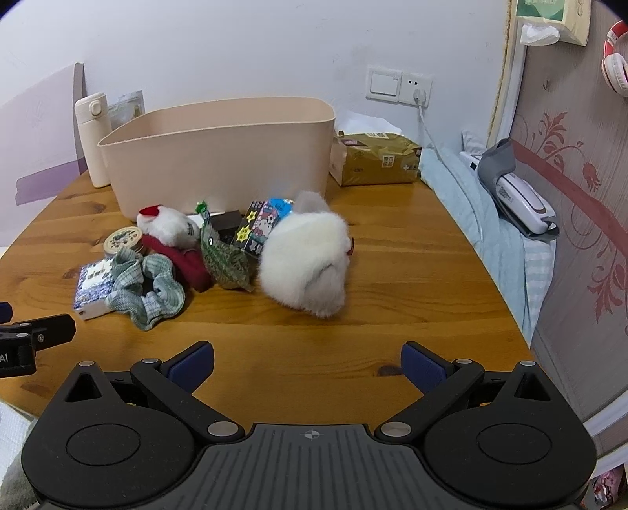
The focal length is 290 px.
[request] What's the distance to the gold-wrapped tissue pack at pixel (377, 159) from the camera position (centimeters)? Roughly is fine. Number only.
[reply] 40
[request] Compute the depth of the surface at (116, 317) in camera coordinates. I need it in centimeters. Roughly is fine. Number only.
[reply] 23
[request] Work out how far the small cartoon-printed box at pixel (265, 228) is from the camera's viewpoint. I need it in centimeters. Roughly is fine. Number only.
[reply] 27
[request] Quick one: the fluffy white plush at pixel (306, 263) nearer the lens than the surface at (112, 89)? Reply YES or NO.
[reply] YES
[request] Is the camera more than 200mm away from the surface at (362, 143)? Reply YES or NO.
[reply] YES
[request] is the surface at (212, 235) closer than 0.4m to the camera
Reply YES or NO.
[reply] YES
